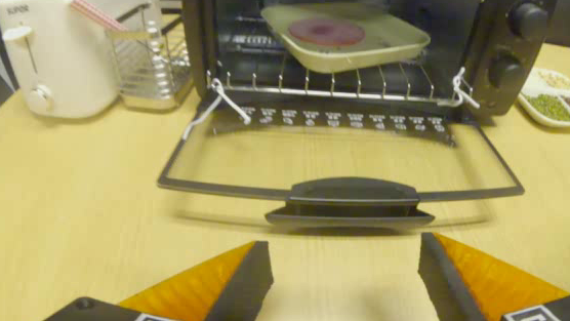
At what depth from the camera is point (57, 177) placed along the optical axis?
0.285 metres

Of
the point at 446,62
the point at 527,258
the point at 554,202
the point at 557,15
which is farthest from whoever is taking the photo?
the point at 557,15

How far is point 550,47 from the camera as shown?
525 mm

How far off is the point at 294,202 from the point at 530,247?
0.688ft

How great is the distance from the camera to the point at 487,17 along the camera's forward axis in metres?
0.236

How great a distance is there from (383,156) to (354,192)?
104 mm

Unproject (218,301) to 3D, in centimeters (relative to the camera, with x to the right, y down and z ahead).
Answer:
(-2.5, 5.7, 10.5)

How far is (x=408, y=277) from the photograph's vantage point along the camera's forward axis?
219mm

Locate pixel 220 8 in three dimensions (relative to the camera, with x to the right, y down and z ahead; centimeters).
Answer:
(-7.1, -17.2, 29.9)

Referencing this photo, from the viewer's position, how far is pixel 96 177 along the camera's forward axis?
0.953 feet

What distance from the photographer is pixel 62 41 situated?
0.852 feet

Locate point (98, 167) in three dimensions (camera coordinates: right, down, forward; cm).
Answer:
(-19.1, 1.8, 30.0)

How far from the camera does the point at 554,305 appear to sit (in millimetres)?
65

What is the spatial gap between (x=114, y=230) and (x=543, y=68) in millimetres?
707

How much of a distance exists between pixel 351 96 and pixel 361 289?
217 mm

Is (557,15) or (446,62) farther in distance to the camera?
(557,15)

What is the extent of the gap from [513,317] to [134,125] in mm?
377

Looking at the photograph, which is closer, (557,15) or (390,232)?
(390,232)

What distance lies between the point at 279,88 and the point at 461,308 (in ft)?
0.963

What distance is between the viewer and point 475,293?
0.300ft

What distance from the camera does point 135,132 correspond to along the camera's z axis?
341 mm

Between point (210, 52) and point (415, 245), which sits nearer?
point (415, 245)

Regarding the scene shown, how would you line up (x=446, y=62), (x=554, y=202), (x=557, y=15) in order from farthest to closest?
1. (x=557, y=15)
2. (x=446, y=62)
3. (x=554, y=202)
